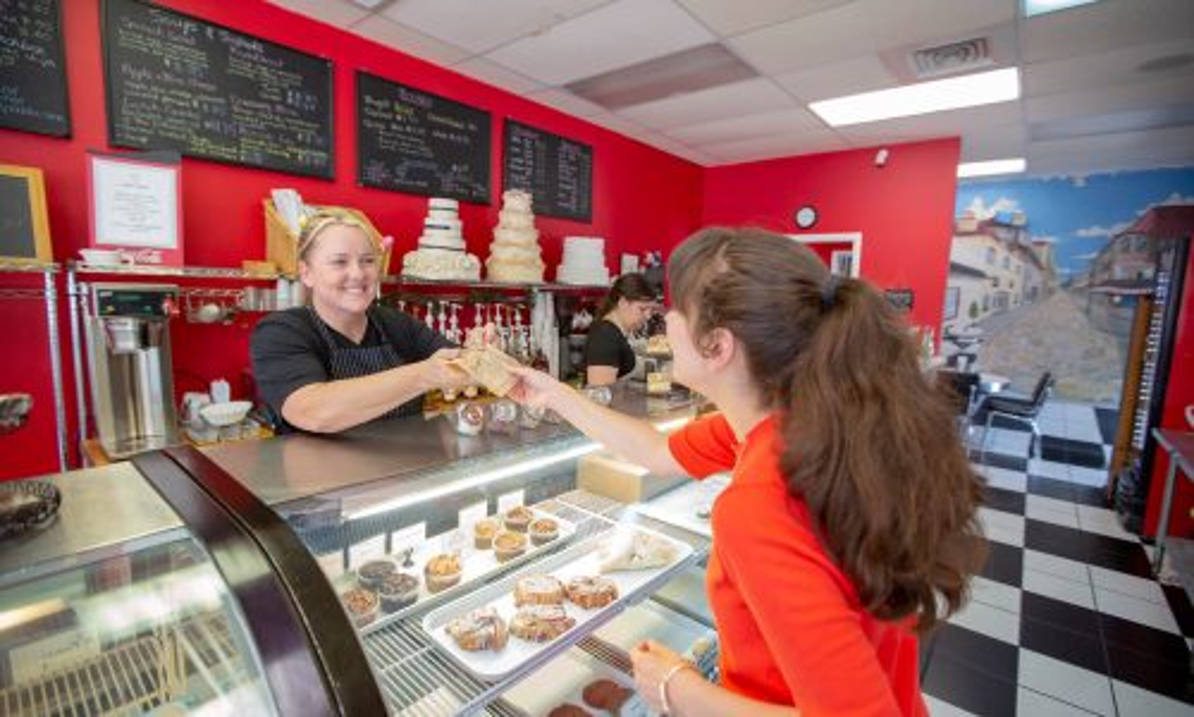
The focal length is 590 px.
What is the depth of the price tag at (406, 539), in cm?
169.9
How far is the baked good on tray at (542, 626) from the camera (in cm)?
153.8
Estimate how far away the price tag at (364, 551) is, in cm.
160.5
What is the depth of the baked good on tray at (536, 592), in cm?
166.2
